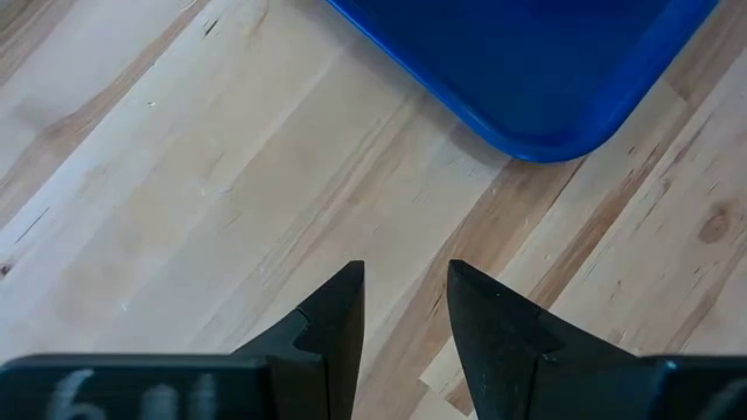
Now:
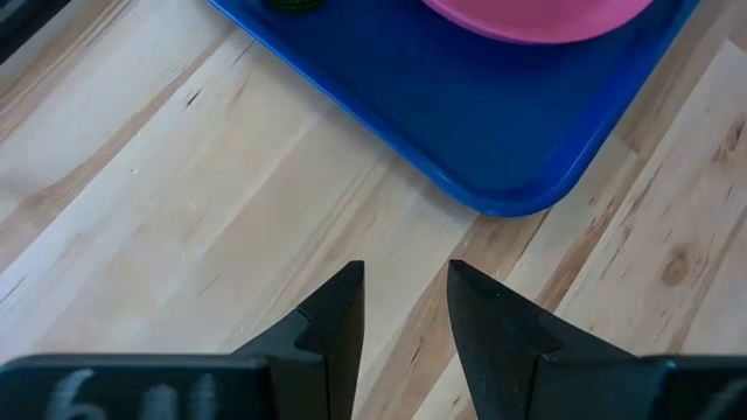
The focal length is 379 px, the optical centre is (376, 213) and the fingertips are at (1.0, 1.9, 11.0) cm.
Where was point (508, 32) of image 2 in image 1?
out of view
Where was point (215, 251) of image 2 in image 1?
[236, 189]
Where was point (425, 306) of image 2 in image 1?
[448, 254]
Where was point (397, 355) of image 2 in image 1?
[417, 302]
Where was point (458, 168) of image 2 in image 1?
[490, 110]
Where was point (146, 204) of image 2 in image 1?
[165, 139]
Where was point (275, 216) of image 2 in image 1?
[297, 155]
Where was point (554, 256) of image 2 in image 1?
[587, 206]
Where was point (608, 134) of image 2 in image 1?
[658, 76]
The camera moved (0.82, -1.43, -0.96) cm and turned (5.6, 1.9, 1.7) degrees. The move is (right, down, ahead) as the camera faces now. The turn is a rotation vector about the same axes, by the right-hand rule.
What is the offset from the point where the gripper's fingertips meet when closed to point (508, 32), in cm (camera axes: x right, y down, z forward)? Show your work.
In image 1: out of view, so can't triangulate
Depth by eye ≈ 27.5 cm
Right of the camera ≈ 9.7 cm
Down from the camera ≈ -13.3 cm
From the fingertips = (right, down, depth) − fingertips = (9.7, -13.3, 27.5) − (1.0, 1.9, 11.0) = (8.7, -15.2, 16.5) cm
Between the fingers? no
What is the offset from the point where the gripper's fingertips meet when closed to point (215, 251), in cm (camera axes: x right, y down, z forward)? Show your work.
In image 1: (236, 189)
Lens distortion: small
Without the rotation = (236, 189) rotated by (-5.6, -1.9, -1.7) degrees = (222, 230)
Shift in y = 230 − 251 = -21 px
Pixels from centre = 230 − 213 = 17 px
Depth = (focal length × move down − pixels from centre × move ahead) ÷ shift = (379 × (-1.43) − 17 × (-0.96)) ÷ (-21) = (-541.97 − (-16.32)) ÷ (-21) = -525.65 ÷ (-21) = 25.0 cm
Right of the camera = (x − centre x) × depth ÷ focal length = (215 − 376) × 25.0 ÷ 379 = -10.6 cm
Down from the camera = (y − centre y) × depth ÷ focal length = (251 − 213) × 25.0 ÷ 379 = 2.5 cm
From the fingertips = (right, down, depth) − fingertips = (-10.6, 2.5, 25.0) − (1.0, 1.9, 11.0) = (-11.6, 0.6, 14.0) cm
Between the fingers? no
